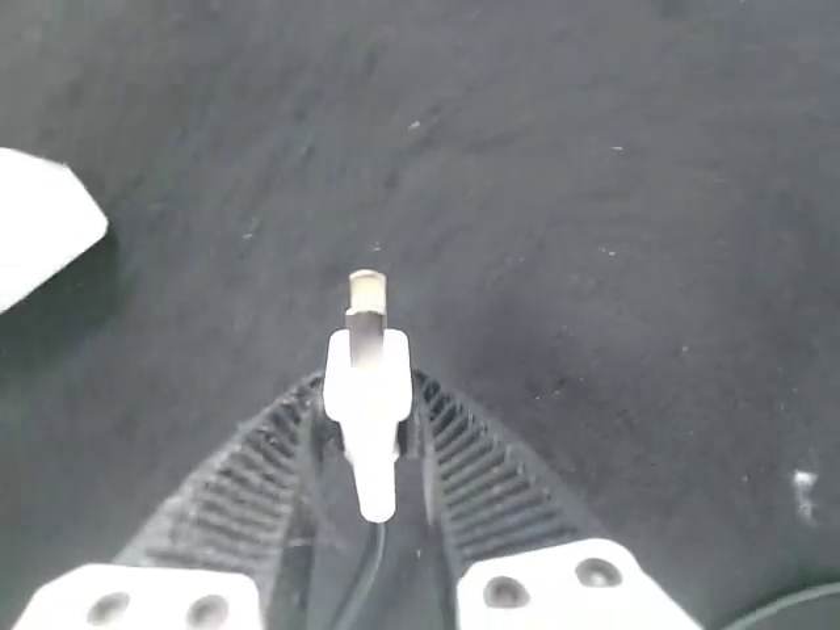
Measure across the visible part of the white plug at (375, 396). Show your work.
Actual span ≈ 1.7 cm
Edge pixels: (323, 396), (411, 396)
Apparent span = 411 - 323 = 88 px
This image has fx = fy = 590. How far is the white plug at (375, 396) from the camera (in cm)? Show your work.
Depth = focal length * actual span / apparent span = 590 * 1.7 / 88 = 11.4 cm
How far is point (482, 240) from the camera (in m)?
0.165
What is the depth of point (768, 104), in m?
0.169
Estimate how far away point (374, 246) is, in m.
0.164
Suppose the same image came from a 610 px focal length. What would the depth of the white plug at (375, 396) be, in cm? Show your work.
Depth = focal length * actual span / apparent span = 610 * 1.7 / 88 = 11.8 cm
